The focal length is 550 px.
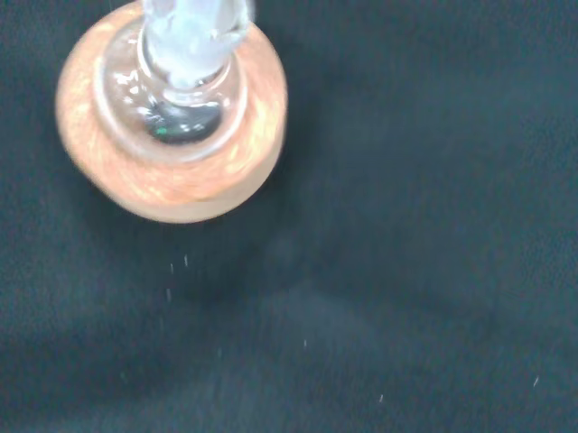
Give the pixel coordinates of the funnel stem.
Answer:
(191, 31)

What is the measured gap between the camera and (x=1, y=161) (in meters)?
0.20

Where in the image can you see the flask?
(181, 112)

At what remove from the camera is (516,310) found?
0.21m
